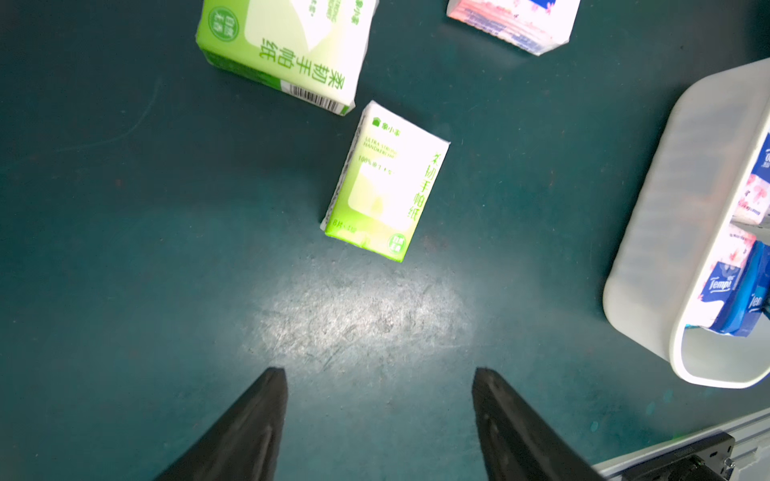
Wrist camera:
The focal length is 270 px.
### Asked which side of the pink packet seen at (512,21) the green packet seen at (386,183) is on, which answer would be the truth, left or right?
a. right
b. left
b. left

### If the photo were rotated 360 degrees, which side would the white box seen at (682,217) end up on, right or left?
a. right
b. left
a. right

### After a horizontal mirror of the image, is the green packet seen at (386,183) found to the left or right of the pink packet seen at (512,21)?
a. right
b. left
a. right

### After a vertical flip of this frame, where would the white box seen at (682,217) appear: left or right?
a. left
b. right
b. right

